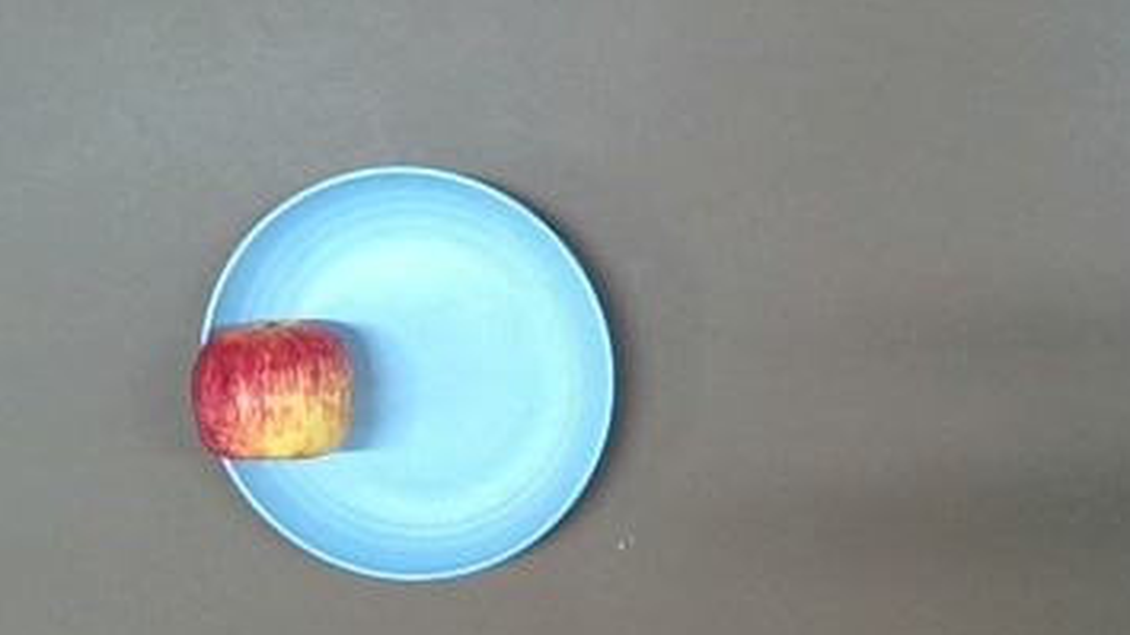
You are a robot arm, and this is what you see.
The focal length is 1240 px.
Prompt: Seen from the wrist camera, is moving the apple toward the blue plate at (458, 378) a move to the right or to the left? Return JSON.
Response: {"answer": "right"}

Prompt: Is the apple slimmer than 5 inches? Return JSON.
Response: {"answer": true}

